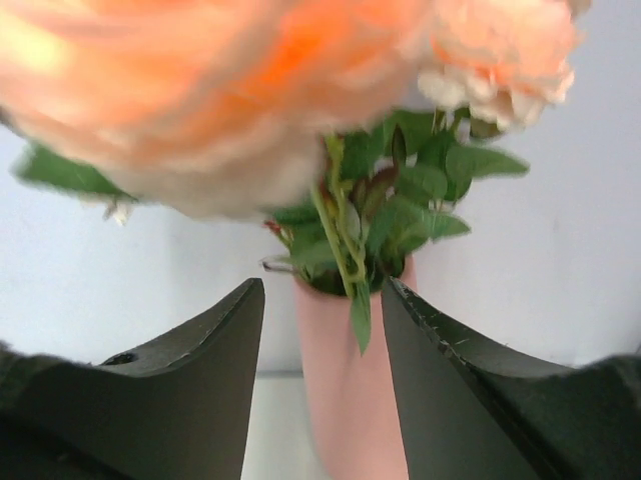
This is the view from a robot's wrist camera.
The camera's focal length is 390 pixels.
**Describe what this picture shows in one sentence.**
Two dark gripper fingers are positioned around a pink vase holding peach-orange flowers with green leaves, in front of a pale background.

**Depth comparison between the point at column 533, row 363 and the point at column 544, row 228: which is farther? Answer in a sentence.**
The point at column 544, row 228 is the more distant one.

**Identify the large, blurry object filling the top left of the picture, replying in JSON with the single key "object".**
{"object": "peach-orange flower"}

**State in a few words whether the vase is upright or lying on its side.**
Upright

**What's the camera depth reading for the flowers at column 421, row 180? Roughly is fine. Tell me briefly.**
Roughly 0.21 m.

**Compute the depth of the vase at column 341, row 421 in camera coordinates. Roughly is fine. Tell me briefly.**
0.33 m, roughly.

